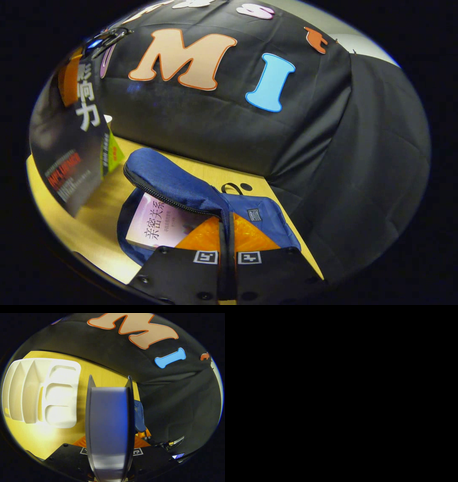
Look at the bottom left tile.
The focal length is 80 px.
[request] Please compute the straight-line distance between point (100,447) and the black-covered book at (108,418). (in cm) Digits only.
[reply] 3.8
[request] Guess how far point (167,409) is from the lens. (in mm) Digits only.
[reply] 520
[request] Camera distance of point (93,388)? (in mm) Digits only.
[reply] 77
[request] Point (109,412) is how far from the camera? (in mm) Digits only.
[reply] 72
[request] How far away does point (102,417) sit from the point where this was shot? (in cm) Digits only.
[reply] 7.0
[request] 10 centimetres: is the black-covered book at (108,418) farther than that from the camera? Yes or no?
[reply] No
